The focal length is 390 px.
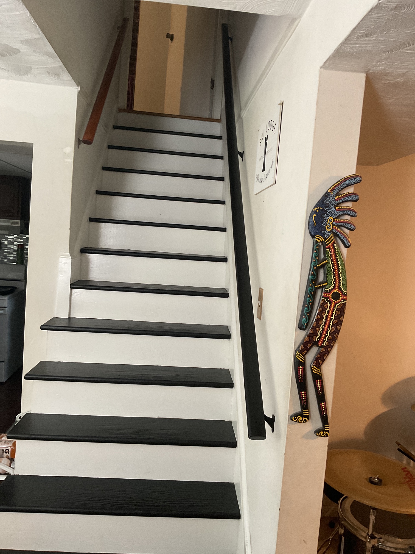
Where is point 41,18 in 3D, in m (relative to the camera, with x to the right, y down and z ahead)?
(-0.63, -0.99, 1.50)

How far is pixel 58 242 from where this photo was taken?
7.23 feet

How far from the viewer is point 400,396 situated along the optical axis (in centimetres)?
255

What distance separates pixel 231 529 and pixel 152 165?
2414mm

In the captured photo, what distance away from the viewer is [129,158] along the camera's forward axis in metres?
3.02

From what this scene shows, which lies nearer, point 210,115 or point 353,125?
point 353,125

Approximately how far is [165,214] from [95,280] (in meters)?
0.69

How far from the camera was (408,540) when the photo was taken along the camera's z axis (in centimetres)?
185

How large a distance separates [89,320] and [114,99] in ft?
6.91

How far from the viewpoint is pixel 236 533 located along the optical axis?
1.66m

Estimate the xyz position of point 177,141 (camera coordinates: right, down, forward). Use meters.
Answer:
(-0.24, -1.11, 3.23)

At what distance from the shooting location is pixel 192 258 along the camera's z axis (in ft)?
7.96

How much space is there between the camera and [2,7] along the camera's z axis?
134cm

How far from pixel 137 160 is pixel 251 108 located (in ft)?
3.74

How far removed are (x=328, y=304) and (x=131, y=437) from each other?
3.62 feet

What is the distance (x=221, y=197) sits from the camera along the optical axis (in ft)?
9.58

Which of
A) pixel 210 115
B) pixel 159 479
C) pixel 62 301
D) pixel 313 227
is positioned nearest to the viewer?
pixel 313 227

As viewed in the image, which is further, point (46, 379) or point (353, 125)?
point (46, 379)

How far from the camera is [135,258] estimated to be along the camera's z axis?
2422 millimetres

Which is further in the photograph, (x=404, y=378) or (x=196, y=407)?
(x=404, y=378)

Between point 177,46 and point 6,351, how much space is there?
165 inches

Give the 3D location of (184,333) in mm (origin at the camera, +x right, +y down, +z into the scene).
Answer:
(-119, 294, 2039)

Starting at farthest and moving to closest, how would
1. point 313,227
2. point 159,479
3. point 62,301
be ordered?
point 62,301 → point 159,479 → point 313,227
